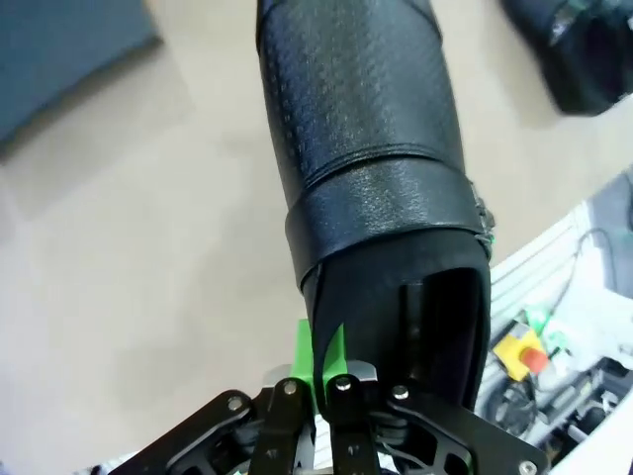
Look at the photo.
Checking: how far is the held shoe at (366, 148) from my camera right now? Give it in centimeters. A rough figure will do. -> I'd estimate 10 cm.
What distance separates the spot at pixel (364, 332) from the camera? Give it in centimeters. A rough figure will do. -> Depth: 14 cm.
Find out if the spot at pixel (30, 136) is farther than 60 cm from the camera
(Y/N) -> N
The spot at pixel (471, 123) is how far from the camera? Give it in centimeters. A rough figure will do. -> Looks like 35 cm.
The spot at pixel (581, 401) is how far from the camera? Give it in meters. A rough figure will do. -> That's 0.67 m.
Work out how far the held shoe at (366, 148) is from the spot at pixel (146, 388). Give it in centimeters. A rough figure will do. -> Around 36 cm.
